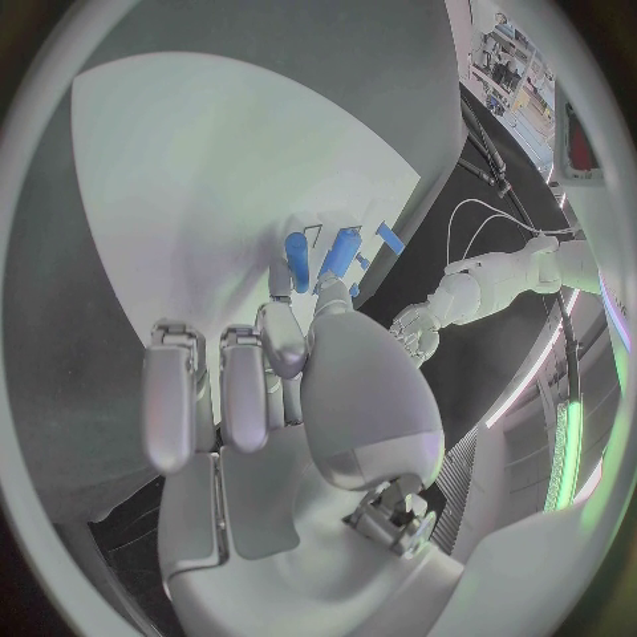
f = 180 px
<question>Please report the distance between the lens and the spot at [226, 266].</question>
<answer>10 cm</answer>
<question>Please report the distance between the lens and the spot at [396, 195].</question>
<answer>21 cm</answer>
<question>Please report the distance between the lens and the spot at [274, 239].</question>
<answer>12 cm</answer>
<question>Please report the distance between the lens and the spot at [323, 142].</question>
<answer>9 cm</answer>
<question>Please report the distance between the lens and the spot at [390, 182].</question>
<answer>18 cm</answer>
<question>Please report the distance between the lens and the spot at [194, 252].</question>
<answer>8 cm</answer>
